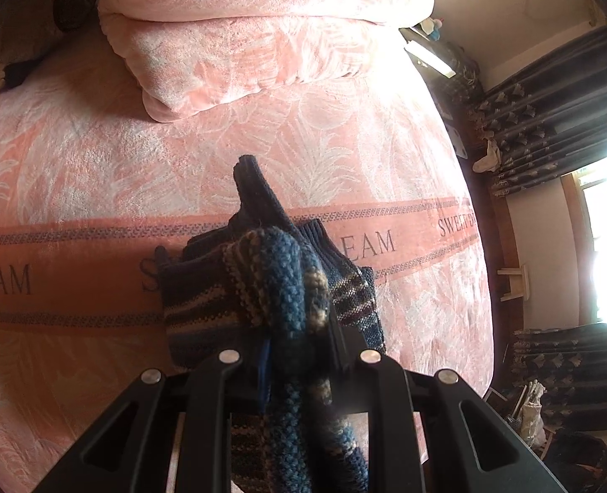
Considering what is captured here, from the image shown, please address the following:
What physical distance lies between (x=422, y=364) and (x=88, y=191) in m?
0.65

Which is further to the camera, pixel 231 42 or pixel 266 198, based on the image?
pixel 231 42

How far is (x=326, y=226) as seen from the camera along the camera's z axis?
403 mm

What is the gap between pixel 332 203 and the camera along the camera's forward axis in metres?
0.42

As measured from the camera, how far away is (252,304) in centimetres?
10.7

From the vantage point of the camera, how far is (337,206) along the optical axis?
1.376 feet

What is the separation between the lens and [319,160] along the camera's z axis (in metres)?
0.42

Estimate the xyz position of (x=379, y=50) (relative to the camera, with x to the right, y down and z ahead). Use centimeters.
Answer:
(17.3, -44.2, 44.1)

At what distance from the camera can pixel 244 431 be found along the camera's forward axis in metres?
0.10

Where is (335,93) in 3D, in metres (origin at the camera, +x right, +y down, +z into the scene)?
(0.069, -0.326, 0.480)

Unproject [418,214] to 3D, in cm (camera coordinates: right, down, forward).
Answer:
(25.1, -6.9, 52.3)

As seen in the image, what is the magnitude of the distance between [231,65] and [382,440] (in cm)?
37.9

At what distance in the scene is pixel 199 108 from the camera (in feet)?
1.02

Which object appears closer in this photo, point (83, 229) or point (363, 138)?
point (83, 229)

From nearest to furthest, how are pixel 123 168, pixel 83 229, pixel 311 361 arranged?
pixel 311 361, pixel 83 229, pixel 123 168

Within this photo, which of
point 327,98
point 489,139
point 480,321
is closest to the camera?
point 327,98

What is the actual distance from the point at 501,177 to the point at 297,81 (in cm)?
224.6

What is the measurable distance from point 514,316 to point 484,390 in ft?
5.80

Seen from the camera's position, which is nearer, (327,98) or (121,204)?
(121,204)

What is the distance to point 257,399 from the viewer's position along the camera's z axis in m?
0.07

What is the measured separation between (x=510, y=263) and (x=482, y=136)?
1.20m

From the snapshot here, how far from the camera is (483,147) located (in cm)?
178.0

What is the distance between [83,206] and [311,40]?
41.1 centimetres
